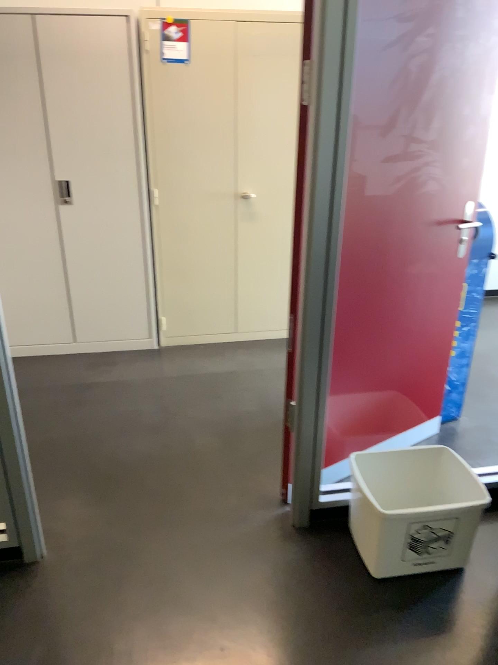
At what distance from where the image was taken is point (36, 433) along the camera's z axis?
2654 millimetres

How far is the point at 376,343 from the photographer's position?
2.27 meters

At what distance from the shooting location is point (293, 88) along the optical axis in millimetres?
3146

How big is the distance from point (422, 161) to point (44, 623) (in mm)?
2031

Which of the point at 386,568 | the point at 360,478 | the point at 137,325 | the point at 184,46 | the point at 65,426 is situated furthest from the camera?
the point at 137,325

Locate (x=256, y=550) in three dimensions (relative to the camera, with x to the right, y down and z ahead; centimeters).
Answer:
(3, 81, 200)

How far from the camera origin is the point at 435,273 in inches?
92.9

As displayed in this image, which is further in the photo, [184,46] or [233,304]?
[233,304]

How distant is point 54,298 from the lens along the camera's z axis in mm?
3326

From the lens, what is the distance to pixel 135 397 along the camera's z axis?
117 inches

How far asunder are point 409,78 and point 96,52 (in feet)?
5.71

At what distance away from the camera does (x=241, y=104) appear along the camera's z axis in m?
3.11

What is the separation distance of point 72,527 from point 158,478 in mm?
404

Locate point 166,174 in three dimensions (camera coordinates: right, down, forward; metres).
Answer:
(-0.47, -0.87, 3.18)

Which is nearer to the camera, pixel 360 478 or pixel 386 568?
pixel 386 568

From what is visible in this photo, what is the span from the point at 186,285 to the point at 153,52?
132cm

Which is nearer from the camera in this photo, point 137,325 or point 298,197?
point 298,197

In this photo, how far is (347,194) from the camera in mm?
1907

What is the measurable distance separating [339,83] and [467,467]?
1.50m

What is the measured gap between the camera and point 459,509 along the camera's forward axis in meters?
1.83

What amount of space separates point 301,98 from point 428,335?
130 cm

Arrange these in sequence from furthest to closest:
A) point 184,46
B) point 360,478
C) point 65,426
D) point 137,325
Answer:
point 137,325 → point 184,46 → point 65,426 → point 360,478

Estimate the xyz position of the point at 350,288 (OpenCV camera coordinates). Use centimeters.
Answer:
(38, -14, 207)
